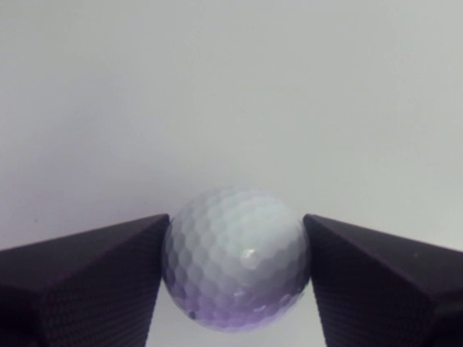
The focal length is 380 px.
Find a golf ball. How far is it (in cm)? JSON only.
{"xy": [234, 260], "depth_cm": 10.4}
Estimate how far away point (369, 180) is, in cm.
22.2
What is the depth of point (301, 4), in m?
0.272
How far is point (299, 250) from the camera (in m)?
0.114
